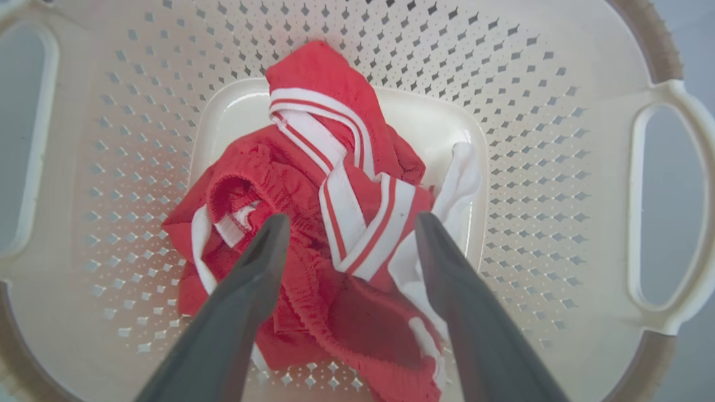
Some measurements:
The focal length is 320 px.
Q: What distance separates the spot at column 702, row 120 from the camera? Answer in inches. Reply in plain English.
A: In camera coordinates, the spot at column 702, row 120 has a depth of 5.4in.
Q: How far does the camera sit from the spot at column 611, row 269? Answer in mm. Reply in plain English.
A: Looking through the camera, the spot at column 611, row 269 is about 172mm away.
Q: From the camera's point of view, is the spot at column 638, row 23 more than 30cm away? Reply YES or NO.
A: NO
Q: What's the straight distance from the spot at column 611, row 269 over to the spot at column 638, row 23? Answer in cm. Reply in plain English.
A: The 3D distance between the spot at column 611, row 269 and the spot at column 638, row 23 comes to 12.8cm.
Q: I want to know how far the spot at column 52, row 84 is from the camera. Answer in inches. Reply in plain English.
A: The depth of the spot at column 52, row 84 is 5.7in.
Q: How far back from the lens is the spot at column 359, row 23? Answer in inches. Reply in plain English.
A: Relative to the camera, the spot at column 359, row 23 sits at a depth of 8.4in.
